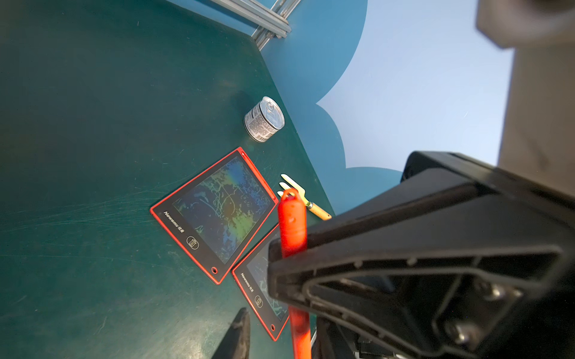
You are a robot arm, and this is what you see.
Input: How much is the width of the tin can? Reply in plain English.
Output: That'd be about 9.0 cm.
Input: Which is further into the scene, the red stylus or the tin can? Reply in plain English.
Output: the tin can
